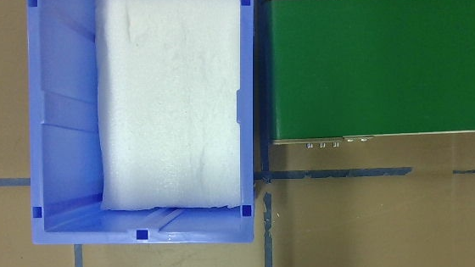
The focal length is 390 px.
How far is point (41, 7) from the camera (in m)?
0.357
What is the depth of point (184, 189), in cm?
45.9
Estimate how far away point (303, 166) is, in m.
0.496
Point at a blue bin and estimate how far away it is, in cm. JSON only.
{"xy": [68, 214], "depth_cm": 39.6}
